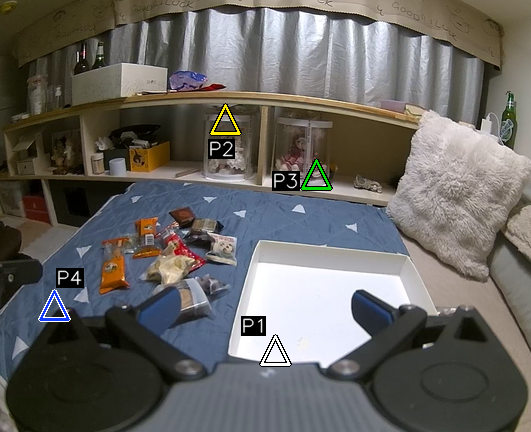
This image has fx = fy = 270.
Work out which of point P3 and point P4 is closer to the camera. point P4
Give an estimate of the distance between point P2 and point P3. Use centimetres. 34.0 cm
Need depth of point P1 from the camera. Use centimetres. 35.2 cm
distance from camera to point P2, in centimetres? 76.7 cm
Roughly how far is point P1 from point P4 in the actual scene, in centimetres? 38.9 cm
